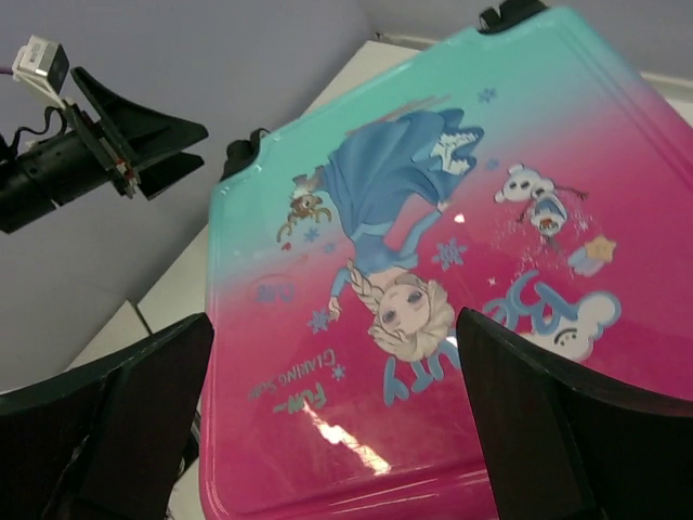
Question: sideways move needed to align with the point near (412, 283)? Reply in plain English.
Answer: The lateral shift required before the jaws line up with the point near (412, 283) is 4.7 centimetres right.

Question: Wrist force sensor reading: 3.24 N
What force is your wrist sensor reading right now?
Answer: 3.24 N

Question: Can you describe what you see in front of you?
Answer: A glossy pink and teal case-like object fills most of the view, printed with cartoon characters that appear upside down, including one with a blonde braid and a blue dress. Another black robotic gripper is at the upper left, and the dark fingers of my own gripper are at the bottom. Behind them are a pale surface and a plain gray wall.

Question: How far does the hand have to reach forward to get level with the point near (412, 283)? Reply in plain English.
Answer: Measured along the approach axis, the fingertips are short of the point near (412, 283) by 8.8 centimetres.

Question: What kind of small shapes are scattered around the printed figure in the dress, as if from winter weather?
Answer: Snowflakes

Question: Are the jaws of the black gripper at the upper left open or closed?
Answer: Slightly open

